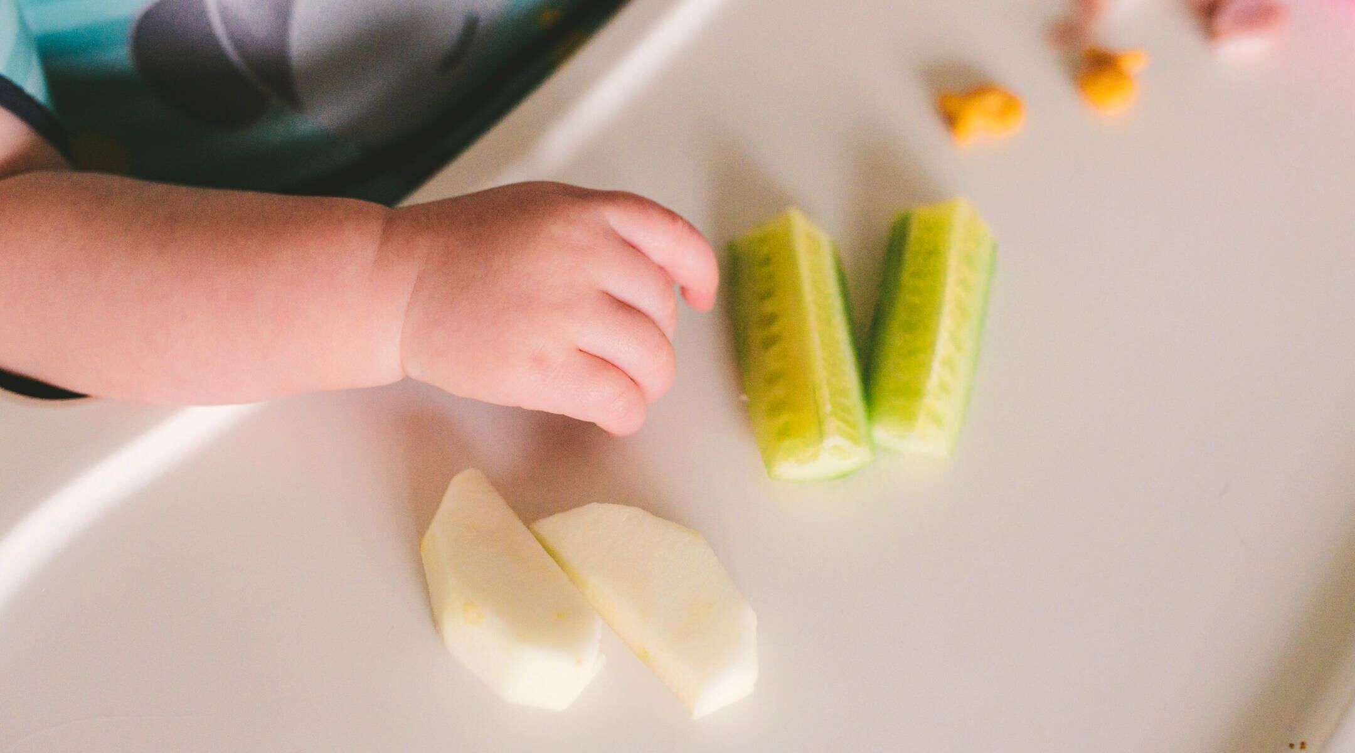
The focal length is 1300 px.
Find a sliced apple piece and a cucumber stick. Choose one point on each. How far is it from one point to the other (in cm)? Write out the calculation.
Sliced apple piece: pixel (505, 600), depth ≈ 27.0 cm
Cucumber stick: pixel (797, 352), depth ≈ 30.4 cm
Gap across the image ≈ 8.3 cm
Depth gap = 30.4 − 27.0 = 3.4 cm
Straight-line distance = √(gap across the image² + depth gap²) = √(8.3² + 3.4²) = 9.0 cm
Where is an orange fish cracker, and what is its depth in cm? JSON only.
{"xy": [981, 113], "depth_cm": 34.1}
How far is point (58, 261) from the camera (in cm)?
28.3
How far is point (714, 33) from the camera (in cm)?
35.9
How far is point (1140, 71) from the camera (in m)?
0.357
